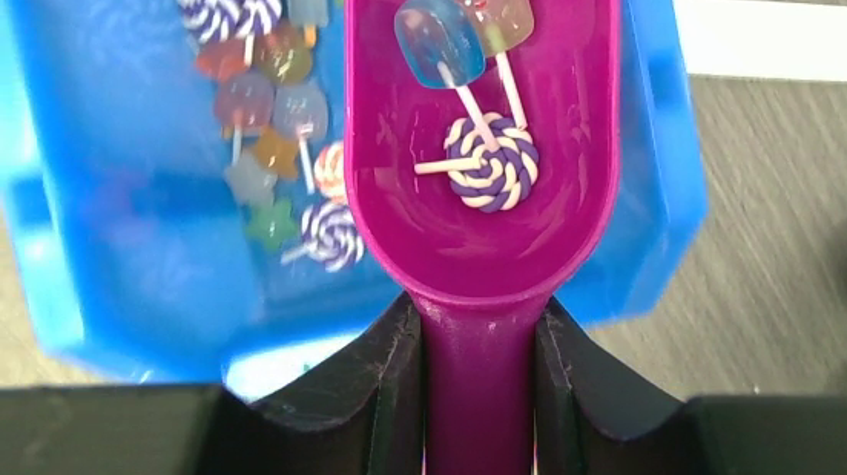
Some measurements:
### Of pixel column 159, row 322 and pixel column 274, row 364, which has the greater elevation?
pixel column 159, row 322

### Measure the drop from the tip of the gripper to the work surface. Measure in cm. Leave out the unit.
11.7

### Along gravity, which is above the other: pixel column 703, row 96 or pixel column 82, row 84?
pixel column 82, row 84

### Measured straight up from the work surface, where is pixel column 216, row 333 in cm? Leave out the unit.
8.4

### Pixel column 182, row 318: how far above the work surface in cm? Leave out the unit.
9.7

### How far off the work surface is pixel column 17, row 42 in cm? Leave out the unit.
12.1

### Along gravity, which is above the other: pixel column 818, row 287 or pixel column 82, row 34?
pixel column 82, row 34

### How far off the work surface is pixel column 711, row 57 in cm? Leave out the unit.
1.9

